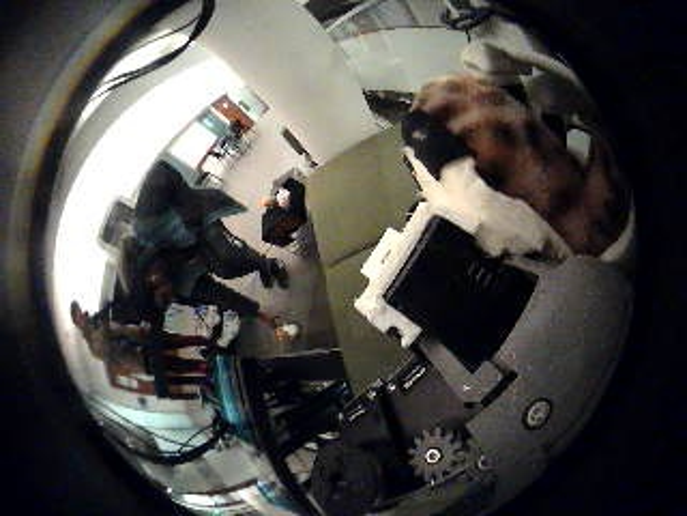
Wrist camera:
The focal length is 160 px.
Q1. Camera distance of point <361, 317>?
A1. It's roughly 47.4 cm from the lens.

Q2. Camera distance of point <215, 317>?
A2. It's roughly 108.4 cm from the lens.

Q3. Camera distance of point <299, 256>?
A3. It's roughly 136.1 cm from the lens.

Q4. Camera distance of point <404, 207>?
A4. It's roughly 52.5 cm from the lens.

